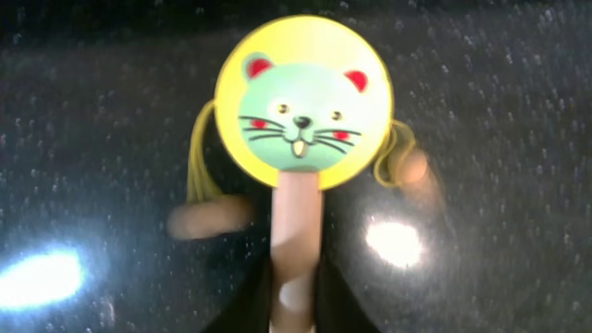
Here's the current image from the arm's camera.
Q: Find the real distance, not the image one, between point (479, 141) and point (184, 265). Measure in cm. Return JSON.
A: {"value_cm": 10.2}
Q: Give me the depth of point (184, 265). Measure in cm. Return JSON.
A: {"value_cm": 9.7}
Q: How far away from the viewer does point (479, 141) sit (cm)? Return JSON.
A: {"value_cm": 9.6}
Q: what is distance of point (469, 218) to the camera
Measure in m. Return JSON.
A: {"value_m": 0.098}
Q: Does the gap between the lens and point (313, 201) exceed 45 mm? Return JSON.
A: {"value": true}
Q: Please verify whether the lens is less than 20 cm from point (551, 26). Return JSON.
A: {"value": true}
